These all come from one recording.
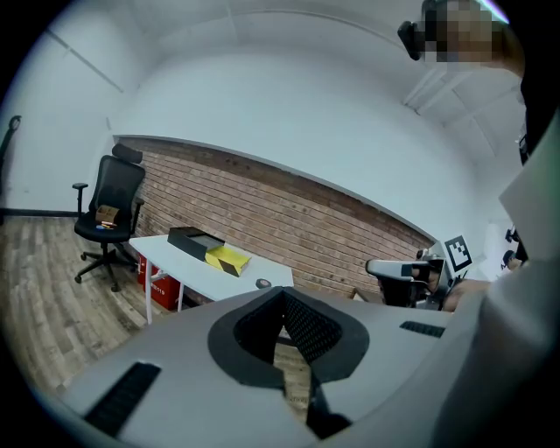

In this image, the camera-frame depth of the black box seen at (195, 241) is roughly 57.2cm.
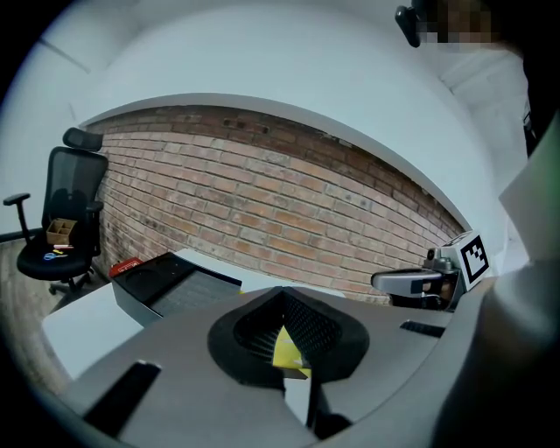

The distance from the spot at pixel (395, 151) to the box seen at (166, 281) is 86.6cm.
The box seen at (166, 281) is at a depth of 23.0cm.
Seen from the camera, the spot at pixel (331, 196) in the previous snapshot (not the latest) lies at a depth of 98.1cm.
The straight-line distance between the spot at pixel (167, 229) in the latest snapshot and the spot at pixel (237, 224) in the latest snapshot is 38.8cm.
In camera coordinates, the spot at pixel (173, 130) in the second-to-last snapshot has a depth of 85.9cm.
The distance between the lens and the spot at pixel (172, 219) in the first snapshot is 100.3cm.
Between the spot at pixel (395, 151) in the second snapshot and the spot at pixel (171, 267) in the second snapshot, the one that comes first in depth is the spot at pixel (171, 267) in the second snapshot.
